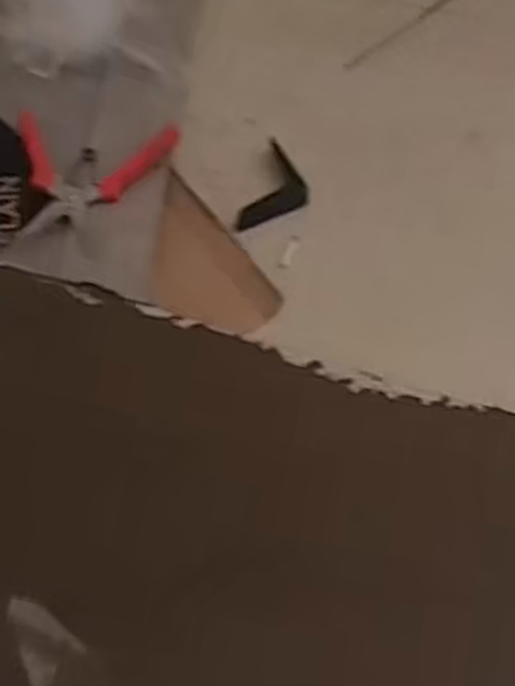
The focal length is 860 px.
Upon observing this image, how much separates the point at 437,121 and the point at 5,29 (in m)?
0.41

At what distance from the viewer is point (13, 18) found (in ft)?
2.74

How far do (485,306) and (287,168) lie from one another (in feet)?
0.73

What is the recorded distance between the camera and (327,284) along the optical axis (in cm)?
79.9

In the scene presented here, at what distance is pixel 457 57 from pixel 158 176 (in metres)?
0.32

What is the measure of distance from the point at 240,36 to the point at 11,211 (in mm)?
292

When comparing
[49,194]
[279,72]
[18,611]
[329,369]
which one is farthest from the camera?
[279,72]

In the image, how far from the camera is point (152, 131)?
80.2cm

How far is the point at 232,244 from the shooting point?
2.479 ft

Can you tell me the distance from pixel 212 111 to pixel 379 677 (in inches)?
21.44

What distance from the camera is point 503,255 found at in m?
0.81

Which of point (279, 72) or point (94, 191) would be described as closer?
point (94, 191)

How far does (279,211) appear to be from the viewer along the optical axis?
2.581ft

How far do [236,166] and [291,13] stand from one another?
0.704ft

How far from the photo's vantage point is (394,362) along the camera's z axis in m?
0.80

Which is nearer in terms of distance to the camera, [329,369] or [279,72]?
[329,369]

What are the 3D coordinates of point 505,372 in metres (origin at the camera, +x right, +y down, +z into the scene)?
(0.229, 0.028, 0.785)

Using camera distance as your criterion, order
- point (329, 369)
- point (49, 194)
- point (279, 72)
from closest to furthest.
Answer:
point (329, 369)
point (49, 194)
point (279, 72)

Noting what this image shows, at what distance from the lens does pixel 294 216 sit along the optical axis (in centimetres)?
79.4

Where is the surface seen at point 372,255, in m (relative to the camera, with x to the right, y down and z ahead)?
(0.107, -0.080, 0.806)

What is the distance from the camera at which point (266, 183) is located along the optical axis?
2.573 ft

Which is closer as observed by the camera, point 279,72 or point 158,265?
point 158,265

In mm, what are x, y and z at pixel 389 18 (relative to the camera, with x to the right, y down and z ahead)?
(134, -325, 900)
